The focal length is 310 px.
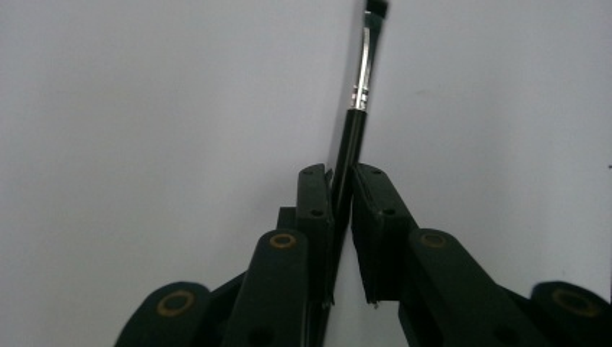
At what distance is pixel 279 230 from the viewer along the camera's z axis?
69 millimetres

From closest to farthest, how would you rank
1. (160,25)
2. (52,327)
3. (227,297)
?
1. (227,297)
2. (52,327)
3. (160,25)

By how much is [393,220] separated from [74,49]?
13.7 centimetres

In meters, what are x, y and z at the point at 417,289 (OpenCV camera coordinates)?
(0.023, 0.024, 0.064)

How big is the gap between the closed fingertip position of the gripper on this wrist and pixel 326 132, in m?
0.02

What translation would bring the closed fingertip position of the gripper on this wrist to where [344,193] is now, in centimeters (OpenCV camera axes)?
(0.2, -0.1, -1.9)

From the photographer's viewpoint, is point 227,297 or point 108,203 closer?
point 227,297

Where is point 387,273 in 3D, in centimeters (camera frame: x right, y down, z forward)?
(1.9, 2.3, 7.2)

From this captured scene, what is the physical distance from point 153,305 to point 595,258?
0.440 ft

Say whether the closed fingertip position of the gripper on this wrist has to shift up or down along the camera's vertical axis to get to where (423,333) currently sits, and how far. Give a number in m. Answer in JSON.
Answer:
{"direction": "down", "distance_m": 0.025}

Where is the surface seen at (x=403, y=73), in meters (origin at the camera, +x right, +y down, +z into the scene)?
(0.037, -0.038, 0.119)

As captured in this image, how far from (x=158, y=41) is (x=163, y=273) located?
8.9cm

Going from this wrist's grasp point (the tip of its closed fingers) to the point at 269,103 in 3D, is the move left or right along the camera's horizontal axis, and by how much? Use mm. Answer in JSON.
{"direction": "left", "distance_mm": 24}

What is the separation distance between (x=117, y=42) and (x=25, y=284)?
0.308 ft

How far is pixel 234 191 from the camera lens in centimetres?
11.2

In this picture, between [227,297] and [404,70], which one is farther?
[404,70]

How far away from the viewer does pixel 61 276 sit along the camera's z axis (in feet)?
0.35

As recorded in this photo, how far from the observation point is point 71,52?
0.403 feet

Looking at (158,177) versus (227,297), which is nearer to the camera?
(227,297)

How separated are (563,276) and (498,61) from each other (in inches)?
3.13

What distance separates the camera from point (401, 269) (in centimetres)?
7.2

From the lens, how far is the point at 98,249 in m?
0.11

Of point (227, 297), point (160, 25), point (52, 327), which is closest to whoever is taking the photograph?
point (227, 297)

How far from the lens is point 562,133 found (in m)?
0.11

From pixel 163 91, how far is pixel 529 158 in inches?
5.39

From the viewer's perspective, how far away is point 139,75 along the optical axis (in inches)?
4.75

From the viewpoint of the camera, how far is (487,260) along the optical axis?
0.11 meters
